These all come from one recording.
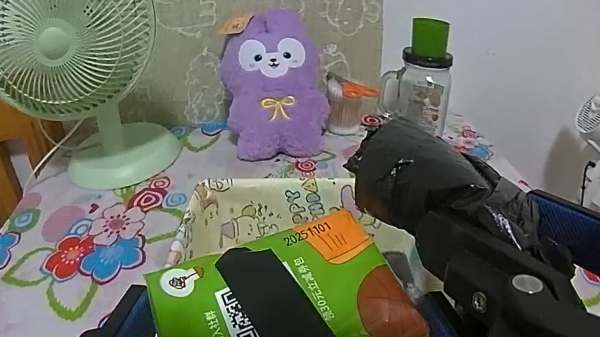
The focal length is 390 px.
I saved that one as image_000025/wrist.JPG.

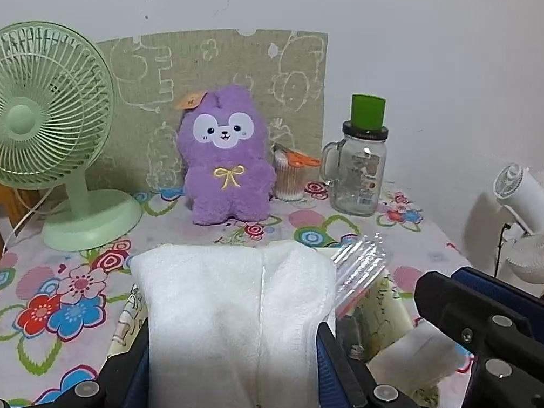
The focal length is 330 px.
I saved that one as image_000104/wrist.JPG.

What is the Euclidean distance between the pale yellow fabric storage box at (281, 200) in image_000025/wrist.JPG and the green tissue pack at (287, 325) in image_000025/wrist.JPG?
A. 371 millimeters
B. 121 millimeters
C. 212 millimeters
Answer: C
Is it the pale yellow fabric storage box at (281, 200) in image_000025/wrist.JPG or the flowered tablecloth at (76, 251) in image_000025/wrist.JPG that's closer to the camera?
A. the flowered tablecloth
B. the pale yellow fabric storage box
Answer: B
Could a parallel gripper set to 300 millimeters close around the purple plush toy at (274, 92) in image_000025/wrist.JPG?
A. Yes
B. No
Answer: A
